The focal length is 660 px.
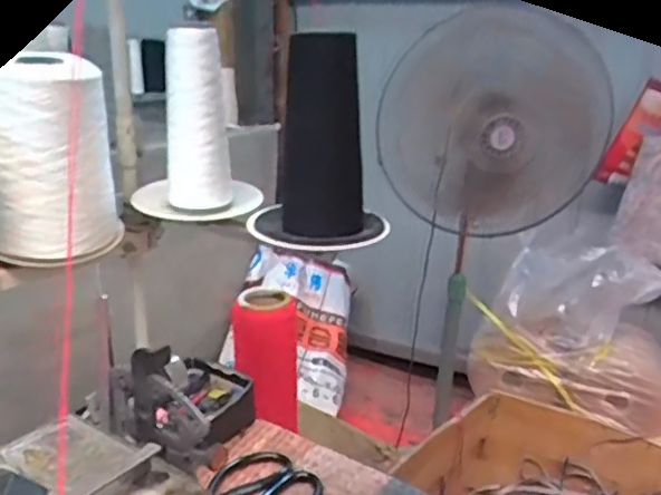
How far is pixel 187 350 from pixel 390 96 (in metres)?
1.600

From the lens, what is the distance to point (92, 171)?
1.835 feet

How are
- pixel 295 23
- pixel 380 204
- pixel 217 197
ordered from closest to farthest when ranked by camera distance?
1. pixel 217 197
2. pixel 380 204
3. pixel 295 23

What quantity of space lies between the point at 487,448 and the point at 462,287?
628mm

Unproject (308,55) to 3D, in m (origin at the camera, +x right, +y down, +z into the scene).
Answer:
(-0.017, -0.153, 0.523)

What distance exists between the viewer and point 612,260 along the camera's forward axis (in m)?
1.682

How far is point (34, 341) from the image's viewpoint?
141.3cm

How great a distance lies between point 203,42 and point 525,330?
4.692 feet

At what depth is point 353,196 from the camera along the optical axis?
572 millimetres

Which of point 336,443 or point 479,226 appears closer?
point 336,443

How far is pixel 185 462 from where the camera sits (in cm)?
42.3

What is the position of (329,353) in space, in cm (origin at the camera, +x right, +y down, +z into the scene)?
(-0.2, 33.4, 205.7)

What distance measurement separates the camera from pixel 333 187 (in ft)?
1.886

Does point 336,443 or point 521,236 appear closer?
point 336,443

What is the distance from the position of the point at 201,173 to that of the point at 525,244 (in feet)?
4.298

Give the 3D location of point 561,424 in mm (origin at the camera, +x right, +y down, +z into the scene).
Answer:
(382, 293, 1088)

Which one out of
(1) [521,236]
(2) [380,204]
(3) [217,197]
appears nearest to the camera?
(3) [217,197]

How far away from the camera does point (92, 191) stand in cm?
56.2

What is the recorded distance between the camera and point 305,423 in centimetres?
112.9

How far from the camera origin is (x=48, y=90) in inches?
19.83

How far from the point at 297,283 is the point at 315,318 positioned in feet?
0.404

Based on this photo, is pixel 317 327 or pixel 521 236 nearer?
pixel 521 236
